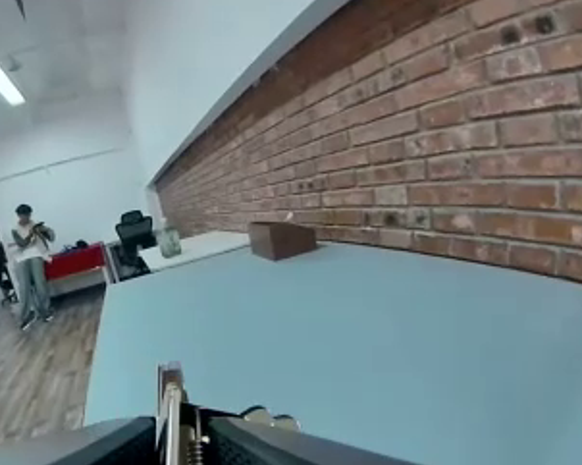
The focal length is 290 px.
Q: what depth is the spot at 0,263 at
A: approximately 298.3 centimetres
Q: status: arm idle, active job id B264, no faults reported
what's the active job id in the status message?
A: it's B264
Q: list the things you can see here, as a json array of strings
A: ["light blue tabletop", "brown box", "brick wall", "person", "black office chair", "red-covered table", "clear container", "white table", "ceiling light", "wood-look floor", "gripper"]
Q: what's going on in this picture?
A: a gripper is over a light blue tabletop with a brown box by a brick wall, while a person stands in the background holding something dark.
